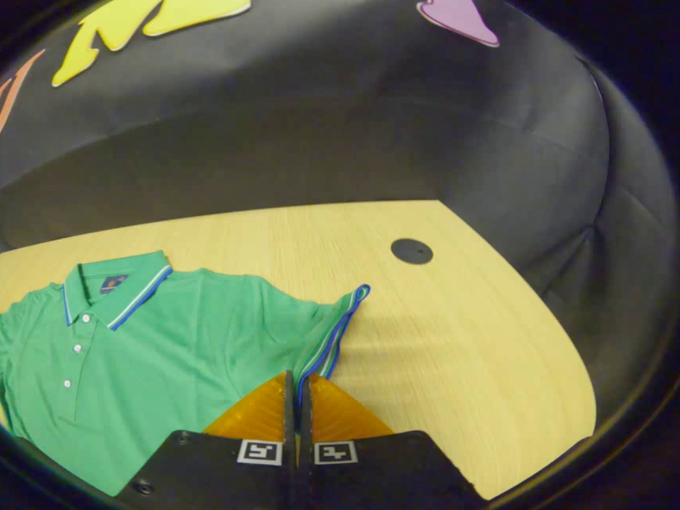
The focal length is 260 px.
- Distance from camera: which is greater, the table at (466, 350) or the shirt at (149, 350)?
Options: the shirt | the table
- the table
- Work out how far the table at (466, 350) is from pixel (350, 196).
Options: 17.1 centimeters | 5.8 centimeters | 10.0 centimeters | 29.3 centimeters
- 29.3 centimeters
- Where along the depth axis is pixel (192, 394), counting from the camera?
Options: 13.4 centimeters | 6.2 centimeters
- 13.4 centimeters
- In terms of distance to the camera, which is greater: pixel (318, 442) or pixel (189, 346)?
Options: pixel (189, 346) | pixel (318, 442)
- pixel (189, 346)
